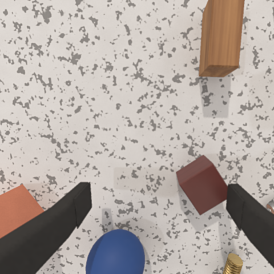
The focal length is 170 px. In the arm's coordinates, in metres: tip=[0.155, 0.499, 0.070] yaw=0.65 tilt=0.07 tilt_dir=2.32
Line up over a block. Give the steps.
Block: at (221, 38)
Where the gripper would land: (159, 180)
Offset right in the picture: about 0.037 m
Offset up in the picture: about 0.100 m
Picture right, in the arm's axes = (cos(yaw), sin(yaw)) = (cos(0.65), sin(0.65)) = (0.796, 0.605)
Picture up, in the arm's axes = (-sin(yaw), cos(yaw)) = (-0.605, 0.796)
Move = offset right * picture right + offset up * picture up = 0.037 * (0.796, 0.605) + 0.100 * (-0.605, 0.796) = (-0.031, 0.102) m
Target = tip + move = (0.155, 0.499) + (-0.031, 0.102) = (0.124, 0.601) m
Length of the move = sqrt((-0.031)^2 + 0.102^2) = 0.107 m
Lined up before the move (within 0.02 m)? 0.107 >= 0.02, so no
